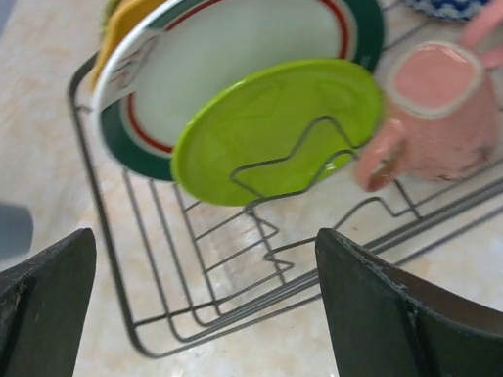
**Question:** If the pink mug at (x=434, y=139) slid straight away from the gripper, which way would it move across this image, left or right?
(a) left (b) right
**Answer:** b

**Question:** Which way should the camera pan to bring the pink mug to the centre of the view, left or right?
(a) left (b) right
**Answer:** b

